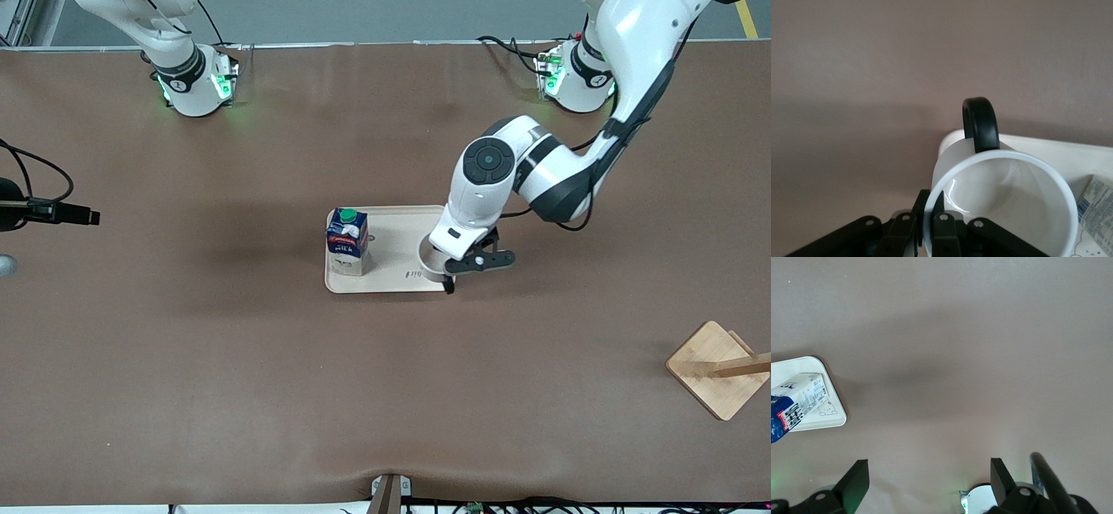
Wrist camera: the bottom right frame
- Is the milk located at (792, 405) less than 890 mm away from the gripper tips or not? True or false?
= True.
